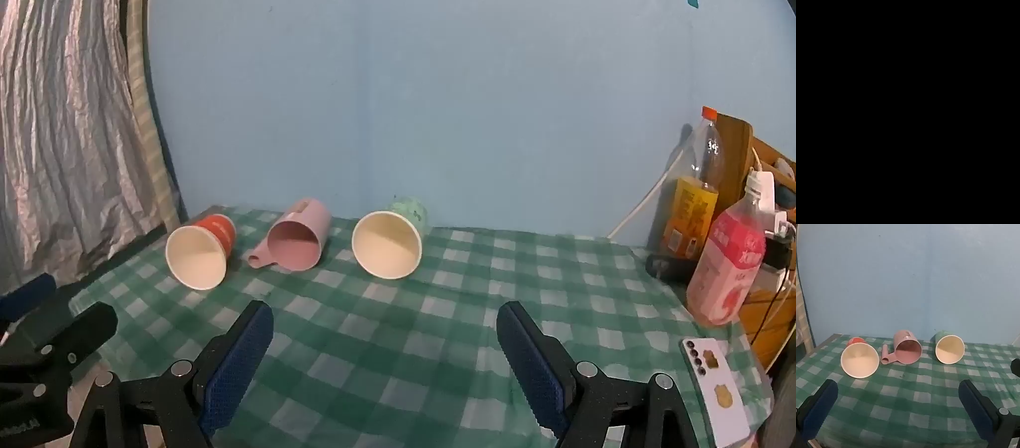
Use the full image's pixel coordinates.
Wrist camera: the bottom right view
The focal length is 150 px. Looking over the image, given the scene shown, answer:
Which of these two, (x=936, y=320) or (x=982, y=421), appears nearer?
(x=982, y=421)

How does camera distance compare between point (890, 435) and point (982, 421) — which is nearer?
point (982, 421)

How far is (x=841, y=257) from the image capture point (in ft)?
1.480

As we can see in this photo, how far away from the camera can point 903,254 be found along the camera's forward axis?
0.445 meters

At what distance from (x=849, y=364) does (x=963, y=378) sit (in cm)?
28.6

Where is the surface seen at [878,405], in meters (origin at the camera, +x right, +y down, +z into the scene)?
(-0.054, 0.131, 0.250)

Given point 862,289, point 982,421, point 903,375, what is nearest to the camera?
point 982,421

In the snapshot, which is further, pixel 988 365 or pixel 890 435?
pixel 988 365

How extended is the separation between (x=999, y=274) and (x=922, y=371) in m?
0.458

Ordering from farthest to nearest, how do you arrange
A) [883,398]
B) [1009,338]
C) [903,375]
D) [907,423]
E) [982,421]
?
[1009,338]
[903,375]
[883,398]
[907,423]
[982,421]

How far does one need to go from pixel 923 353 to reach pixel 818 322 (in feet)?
1.529

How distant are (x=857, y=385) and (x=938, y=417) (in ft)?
0.598

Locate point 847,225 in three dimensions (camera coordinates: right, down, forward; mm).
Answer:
(-217, -424, 399)

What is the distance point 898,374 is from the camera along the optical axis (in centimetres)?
34.8

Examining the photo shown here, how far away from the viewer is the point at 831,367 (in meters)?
0.342

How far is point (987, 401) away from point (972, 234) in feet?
1.811

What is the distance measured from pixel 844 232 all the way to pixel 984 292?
572 mm

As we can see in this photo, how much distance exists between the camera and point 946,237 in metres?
0.411

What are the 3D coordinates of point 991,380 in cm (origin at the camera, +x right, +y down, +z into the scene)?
(22.9, 11.9, 33.6)

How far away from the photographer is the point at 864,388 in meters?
0.289

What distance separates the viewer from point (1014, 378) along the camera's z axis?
33.8cm

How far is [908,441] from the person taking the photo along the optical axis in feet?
0.599

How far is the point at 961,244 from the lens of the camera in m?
0.417
